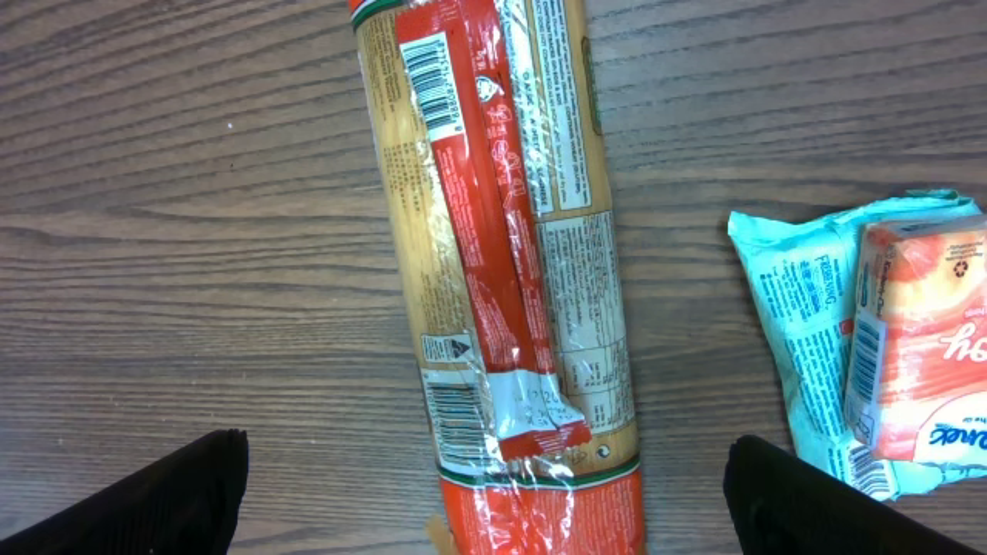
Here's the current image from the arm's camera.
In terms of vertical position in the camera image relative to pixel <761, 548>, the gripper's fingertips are further up.
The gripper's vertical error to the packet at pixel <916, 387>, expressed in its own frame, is 2.2 centimetres down.
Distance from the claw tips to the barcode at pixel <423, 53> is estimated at 12.8 centimetres.
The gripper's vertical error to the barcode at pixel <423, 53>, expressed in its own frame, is 7.0 centimetres up.
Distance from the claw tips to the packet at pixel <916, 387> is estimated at 14.1 centimetres.
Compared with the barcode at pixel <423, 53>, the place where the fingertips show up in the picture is lower.
